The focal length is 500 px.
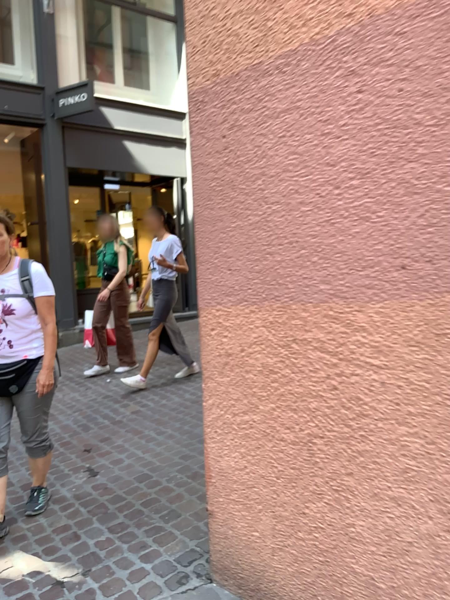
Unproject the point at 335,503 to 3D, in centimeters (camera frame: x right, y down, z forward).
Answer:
(33, 62, 153)

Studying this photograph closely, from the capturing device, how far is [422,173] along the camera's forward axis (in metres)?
1.26

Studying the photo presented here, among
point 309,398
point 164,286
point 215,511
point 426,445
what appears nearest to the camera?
point 426,445

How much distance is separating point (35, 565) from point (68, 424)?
175cm

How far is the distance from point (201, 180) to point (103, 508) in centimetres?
174

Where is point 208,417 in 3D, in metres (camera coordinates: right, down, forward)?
(-0.06, 0.44, 1.88)

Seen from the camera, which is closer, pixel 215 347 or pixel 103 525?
pixel 215 347

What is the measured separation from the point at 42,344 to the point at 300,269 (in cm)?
146

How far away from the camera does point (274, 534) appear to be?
1708 mm

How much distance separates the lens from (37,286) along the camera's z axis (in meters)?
2.41

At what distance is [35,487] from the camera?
2.70 m

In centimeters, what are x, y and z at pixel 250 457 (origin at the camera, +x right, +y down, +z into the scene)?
(9, 55, 175)

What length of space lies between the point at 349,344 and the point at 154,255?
353 cm

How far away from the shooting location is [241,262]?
5.58ft

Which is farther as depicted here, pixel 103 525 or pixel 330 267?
pixel 103 525

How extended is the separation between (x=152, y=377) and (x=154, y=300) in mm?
745

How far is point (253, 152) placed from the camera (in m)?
1.62

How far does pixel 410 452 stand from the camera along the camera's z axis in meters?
1.35

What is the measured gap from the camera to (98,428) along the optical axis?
3682 mm

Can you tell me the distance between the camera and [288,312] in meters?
1.59

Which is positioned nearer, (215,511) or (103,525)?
(215,511)

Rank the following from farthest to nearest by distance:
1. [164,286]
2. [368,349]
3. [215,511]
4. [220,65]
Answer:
[164,286] → [215,511] → [220,65] → [368,349]

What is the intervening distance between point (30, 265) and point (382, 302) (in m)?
1.77
